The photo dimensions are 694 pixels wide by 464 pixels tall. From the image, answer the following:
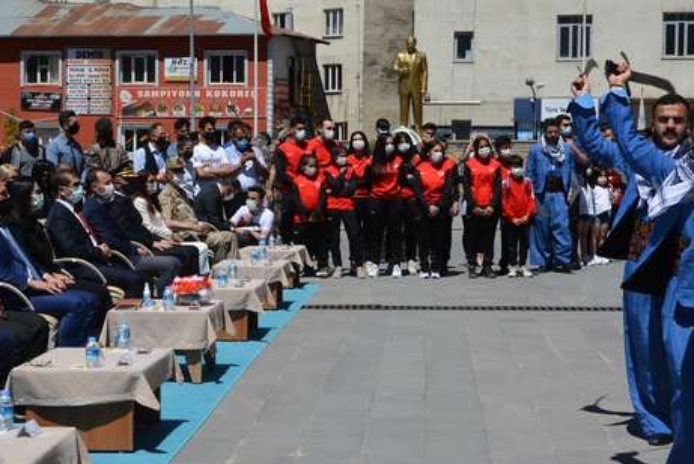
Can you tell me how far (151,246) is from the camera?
15.7 m

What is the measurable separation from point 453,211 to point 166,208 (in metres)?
4.12

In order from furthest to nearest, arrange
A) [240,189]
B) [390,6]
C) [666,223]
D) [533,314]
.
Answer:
[390,6]
[240,189]
[533,314]
[666,223]

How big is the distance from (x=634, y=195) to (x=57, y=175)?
613 centimetres

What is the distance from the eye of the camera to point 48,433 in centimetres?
677

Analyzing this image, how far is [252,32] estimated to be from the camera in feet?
188

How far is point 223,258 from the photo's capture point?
59.7ft

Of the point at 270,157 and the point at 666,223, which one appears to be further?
the point at 270,157

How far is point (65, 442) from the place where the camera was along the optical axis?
261 inches

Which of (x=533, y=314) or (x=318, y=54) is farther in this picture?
(x=318, y=54)

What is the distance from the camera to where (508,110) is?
2142 inches

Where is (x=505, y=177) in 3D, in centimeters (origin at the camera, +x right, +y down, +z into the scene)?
(221, -77, 2045)

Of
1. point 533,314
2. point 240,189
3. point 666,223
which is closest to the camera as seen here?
point 666,223

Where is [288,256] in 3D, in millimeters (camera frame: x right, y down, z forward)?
(-708, 299, 17620)

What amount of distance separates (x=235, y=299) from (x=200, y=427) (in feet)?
12.6

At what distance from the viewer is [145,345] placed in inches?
440

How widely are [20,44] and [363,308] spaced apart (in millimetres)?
47071

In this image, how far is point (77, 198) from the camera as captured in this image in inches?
554

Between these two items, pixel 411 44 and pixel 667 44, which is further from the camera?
pixel 667 44

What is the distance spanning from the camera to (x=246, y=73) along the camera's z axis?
193 feet

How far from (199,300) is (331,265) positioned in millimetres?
8917

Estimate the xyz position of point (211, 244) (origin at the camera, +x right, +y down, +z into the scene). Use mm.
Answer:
(-1678, 158, 18071)

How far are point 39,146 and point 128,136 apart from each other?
42.0 meters
